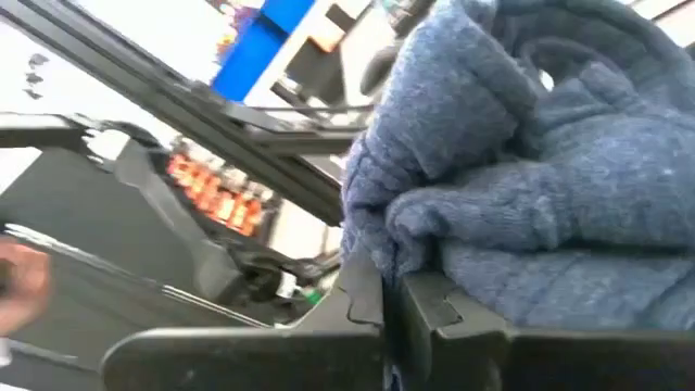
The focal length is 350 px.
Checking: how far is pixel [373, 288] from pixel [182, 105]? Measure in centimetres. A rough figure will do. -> About 24 centimetres
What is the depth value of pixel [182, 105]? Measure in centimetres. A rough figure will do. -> About 26 centimetres
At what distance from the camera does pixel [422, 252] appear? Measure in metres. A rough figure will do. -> About 0.09 metres
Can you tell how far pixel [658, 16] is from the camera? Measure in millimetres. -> About 313 millimetres
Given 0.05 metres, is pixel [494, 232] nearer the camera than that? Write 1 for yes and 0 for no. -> 0
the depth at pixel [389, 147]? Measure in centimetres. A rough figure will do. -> About 9 centimetres
